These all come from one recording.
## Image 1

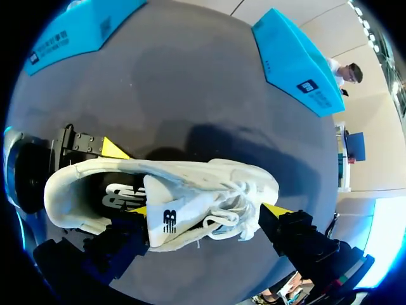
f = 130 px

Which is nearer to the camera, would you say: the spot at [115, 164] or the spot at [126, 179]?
spot at [115, 164]
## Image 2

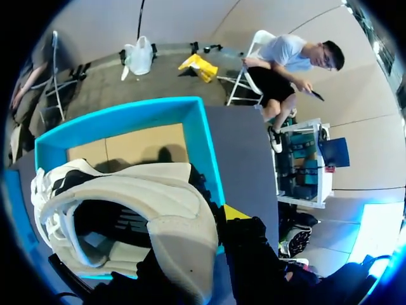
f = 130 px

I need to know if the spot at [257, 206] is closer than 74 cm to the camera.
Yep
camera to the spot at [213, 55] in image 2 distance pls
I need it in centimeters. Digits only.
137.4
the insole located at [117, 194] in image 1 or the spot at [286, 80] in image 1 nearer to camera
insole located at [117, 194] in image 1
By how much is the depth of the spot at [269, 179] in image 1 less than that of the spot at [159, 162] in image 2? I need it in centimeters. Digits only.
13.2
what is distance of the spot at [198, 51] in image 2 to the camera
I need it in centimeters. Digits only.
128.4
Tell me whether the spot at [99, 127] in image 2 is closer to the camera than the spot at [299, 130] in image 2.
Yep
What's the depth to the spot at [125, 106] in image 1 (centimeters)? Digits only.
16.2
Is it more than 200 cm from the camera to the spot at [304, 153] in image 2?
Nope
